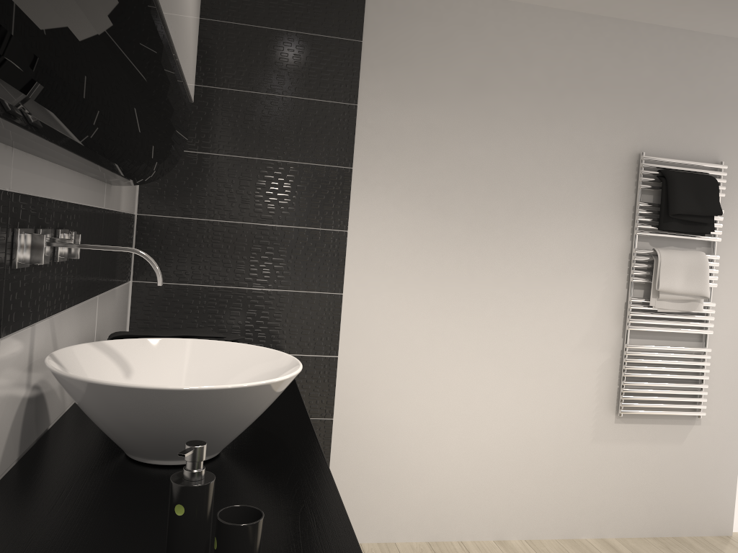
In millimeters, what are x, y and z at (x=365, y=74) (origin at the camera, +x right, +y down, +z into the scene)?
(-14, -802, 2826)

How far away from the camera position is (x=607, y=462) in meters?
3.13

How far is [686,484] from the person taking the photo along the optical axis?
3.23 metres

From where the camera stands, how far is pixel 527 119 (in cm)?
299

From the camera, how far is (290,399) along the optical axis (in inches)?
79.4

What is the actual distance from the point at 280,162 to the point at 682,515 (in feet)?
8.70

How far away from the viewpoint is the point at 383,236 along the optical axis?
2867 mm

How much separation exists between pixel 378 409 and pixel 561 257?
112 centimetres

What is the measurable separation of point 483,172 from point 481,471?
140 centimetres

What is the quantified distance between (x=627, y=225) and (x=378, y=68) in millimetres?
1420

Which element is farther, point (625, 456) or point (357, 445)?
point (625, 456)

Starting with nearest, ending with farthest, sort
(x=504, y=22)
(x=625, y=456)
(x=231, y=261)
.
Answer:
(x=231, y=261) < (x=504, y=22) < (x=625, y=456)

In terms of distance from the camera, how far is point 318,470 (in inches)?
55.8

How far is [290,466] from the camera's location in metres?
1.43

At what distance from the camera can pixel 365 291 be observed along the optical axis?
9.38ft

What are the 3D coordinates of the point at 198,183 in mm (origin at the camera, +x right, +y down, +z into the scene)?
(-719, -302, 2696)

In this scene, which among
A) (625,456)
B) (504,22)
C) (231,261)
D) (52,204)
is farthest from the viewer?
(625,456)

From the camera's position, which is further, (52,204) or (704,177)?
(704,177)

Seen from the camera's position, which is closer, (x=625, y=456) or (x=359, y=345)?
(x=359, y=345)

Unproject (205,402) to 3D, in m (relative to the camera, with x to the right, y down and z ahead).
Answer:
(-0.32, 0.29, 1.24)

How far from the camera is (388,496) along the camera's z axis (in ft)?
9.56

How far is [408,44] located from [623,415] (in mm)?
2061

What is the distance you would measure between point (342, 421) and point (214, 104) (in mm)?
1490
